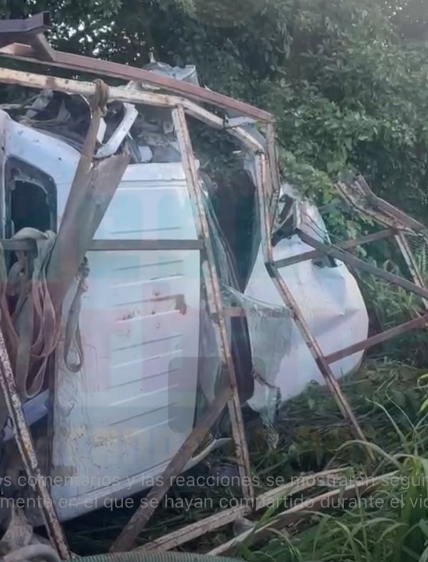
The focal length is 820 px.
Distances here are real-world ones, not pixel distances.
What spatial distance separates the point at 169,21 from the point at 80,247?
4029mm

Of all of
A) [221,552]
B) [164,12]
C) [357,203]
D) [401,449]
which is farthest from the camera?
[164,12]

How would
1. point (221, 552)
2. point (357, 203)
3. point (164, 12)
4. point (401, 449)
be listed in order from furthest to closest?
point (164, 12) → point (357, 203) → point (401, 449) → point (221, 552)

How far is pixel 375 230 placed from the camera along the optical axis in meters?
6.80

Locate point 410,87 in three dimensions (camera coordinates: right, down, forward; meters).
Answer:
(1.67, -1.65, 7.02)

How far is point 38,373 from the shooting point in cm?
275

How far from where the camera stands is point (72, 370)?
2.87 meters

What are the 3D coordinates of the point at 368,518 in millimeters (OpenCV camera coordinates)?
(540, 828, 2866)

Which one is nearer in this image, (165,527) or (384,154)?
(165,527)

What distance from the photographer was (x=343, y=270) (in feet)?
16.0

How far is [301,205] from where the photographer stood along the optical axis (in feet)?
15.7

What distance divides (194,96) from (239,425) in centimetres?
133

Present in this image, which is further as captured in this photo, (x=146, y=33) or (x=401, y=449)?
(x=146, y=33)

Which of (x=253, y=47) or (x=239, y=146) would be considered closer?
(x=239, y=146)

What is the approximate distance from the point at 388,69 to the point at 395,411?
3.53 metres

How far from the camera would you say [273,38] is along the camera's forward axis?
264 inches

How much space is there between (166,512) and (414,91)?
489 cm

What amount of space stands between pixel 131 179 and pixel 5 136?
1.67 feet

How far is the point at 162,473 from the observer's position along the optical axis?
3.17m

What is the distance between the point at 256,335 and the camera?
11.9 feet

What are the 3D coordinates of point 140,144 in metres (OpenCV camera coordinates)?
(-0.31, -0.58, 3.52)

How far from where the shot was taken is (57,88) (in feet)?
9.49

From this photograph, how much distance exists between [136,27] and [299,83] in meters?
1.47
